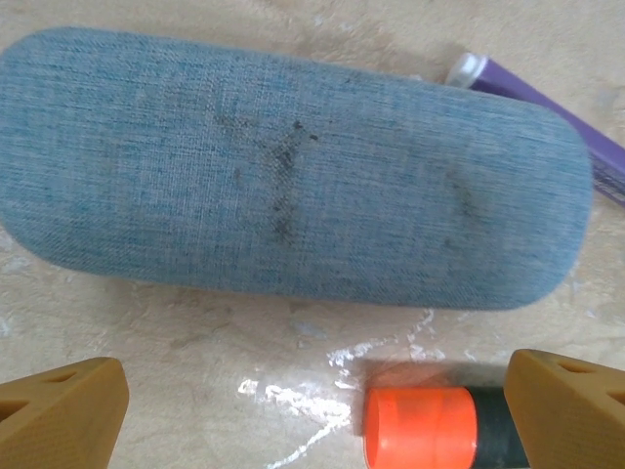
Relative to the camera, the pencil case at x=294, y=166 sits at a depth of 9 centimeters.
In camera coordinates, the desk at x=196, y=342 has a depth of 12 centimeters.
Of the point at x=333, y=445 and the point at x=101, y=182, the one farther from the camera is the point at x=333, y=445.
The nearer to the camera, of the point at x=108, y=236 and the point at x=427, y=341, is the point at x=108, y=236.
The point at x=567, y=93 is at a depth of 13 centimeters.
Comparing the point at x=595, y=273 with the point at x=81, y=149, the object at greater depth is the point at x=595, y=273.
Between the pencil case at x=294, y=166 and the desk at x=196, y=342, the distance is 7 centimeters.
